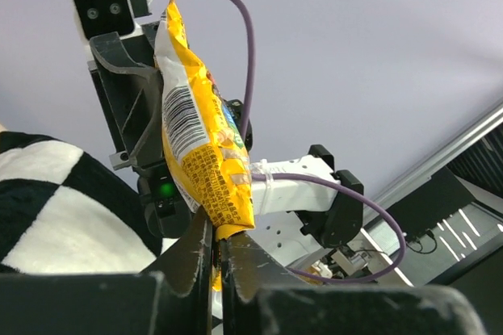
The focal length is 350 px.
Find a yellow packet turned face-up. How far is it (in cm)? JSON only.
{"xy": [206, 153], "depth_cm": 13.6}
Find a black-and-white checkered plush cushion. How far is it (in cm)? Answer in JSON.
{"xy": [47, 215], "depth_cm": 35.1}
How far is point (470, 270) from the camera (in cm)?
405.6
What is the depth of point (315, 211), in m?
0.476
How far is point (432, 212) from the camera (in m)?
0.937
